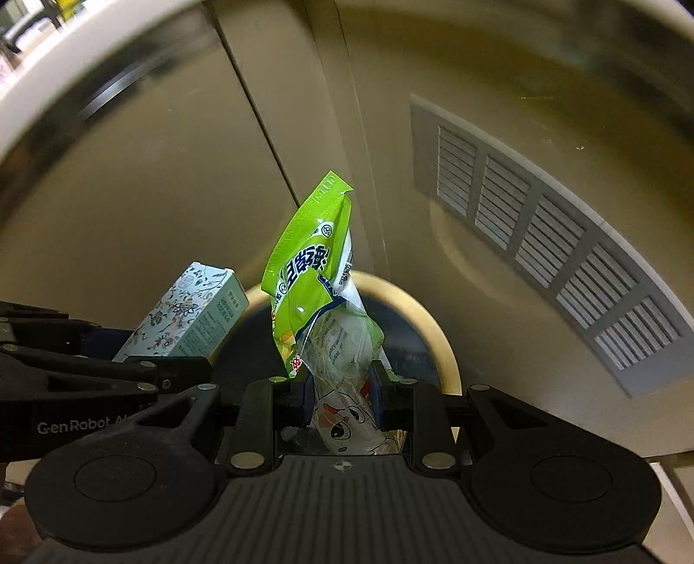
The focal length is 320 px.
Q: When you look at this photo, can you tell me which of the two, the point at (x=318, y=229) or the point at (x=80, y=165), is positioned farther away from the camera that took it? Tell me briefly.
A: That's the point at (x=80, y=165).
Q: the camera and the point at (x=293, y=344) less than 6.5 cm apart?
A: No.
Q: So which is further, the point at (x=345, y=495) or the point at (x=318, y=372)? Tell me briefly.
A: It would be the point at (x=318, y=372).
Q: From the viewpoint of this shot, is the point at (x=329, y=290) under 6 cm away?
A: No.
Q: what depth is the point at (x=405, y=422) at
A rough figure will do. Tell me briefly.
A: The camera is 9 cm from the point at (x=405, y=422).
